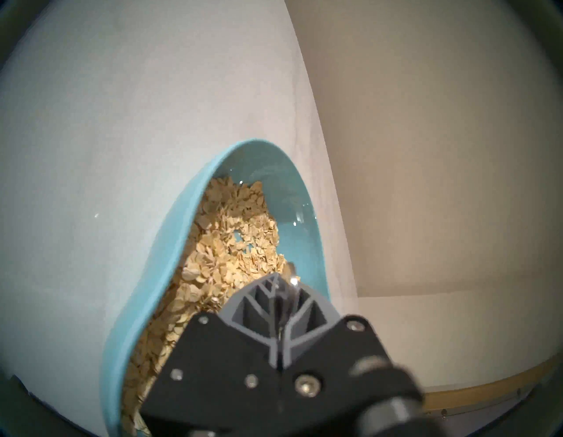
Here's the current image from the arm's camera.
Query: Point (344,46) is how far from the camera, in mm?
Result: 640 millimetres
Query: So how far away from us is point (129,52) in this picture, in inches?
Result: 3.9 inches
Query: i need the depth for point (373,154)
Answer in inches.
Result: 32.6 inches
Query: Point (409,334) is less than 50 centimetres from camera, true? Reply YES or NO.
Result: NO
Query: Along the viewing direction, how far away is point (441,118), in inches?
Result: 26.8 inches
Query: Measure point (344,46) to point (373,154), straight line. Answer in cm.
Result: 40.4 centimetres
